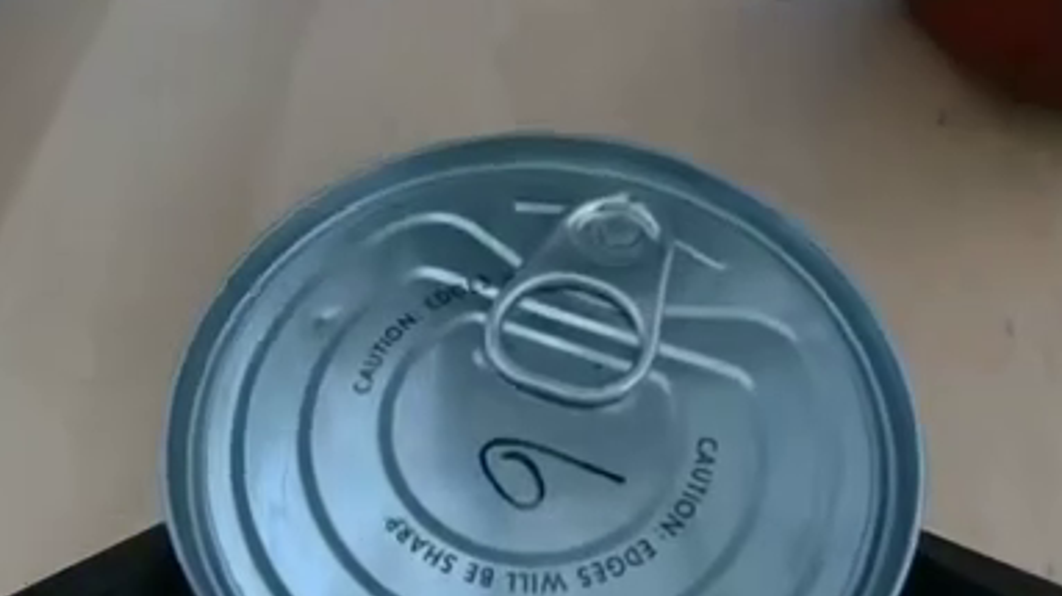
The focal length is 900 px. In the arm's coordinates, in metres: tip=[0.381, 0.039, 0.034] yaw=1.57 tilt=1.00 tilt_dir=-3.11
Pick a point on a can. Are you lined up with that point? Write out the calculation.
Can: at (547, 478)
Where the gripper would land if lowered vertically: (518, 560)
Gap right in the image ~ 0.002 m
Gap up in the image ~ -0.004 m
Image right, in the arm's axes = (cos(yaw), sin(yaw)) = (cos(1.57), sin(1.57)) = (0.001, 1.000)
Image up, in the arm's axes = (-sin(yaw), cos(yaw)) = (-1.000, 0.001)
Move = gap right * image right + gap up * image up = 0.002 * (0.001, 1.000) + (-0.004) * (-1.000, 0.001) = (0.004, 0.002) m
New position = tip + move = (0.381, 0.039) + (0.004, 0.002) = (0.385, 0.041) m
Length of the move = sqrt(0.004**2 + 0.002**2) = 0.004 m
Lined up (within 0.02 m)? 0.004 < 0.02, so yes
